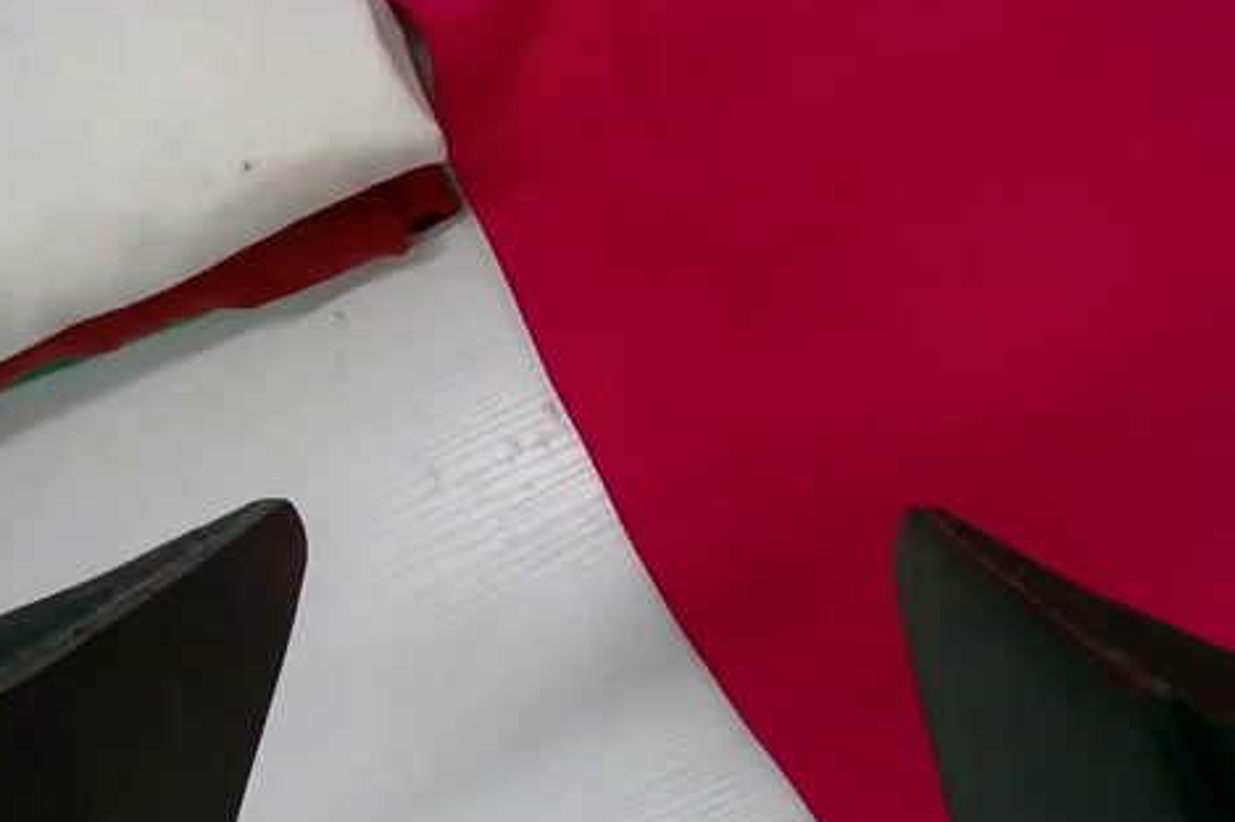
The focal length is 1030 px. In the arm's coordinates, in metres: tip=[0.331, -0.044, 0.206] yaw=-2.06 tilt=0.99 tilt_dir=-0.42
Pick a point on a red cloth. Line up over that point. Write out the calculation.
Red cloth: pixel (980, 140)
Going straight down, the gripper lands at: (680, 517)
Error right in the picture ≈ 0.097 m
Error up in the picture ≈ 0.120 m
Picture right, in the arm's axes = (cos(yaw), sin(yaw)) = (cos(-2.06), sin(-2.06)) = (-0.470, -0.883)
Picture up, in the arm's axes = (-sin(yaw), cos(yaw)) = (0.883, -0.470)
Move = error right × picture right + error up × picture up = 0.097 × (-0.470, -0.883) + 0.120 × (0.883, -0.470) = (0.060, -0.142) m
Target = tip + move = (0.331, -0.044) + (0.060, -0.142) = (0.391, -0.186) m
Length of the move = √(0.060² + (-0.142)²) = 0.154 m
Lined up before moving (within 0.02 m)? 0.154 ≥ 0.02, so no
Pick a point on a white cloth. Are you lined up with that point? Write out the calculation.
White cloth: pixel (98, 43)
Going straight down, the gripper lands at: (680, 517)
Error right in the picture ≈ -0.151 m
Error up in the picture ≈ 0.127 m
Picture right, in the arm's axes = (cos(yaw), sin(yaw)) = (cos(-2.06), sin(-2.06)) = (-0.470, -0.883)
Picture up, in the arm's axes = (-sin(yaw), cos(yaw)) = (0.883, -0.470)
Move = error right × picture right + error up × picture up = -0.151 × (-0.470, -0.883) + 0.127 × (0.883, -0.470) = (0.183, 0.074) m
Target = tip + move = (0.331, -0.044) + (0.183, 0.074) = (0.514, 0.030) m
Length of the move = √(0.183² + 0.074²) = 0.197 m
Lined up (within 0.02 m)? 0.197 ≥ 0.02, so no
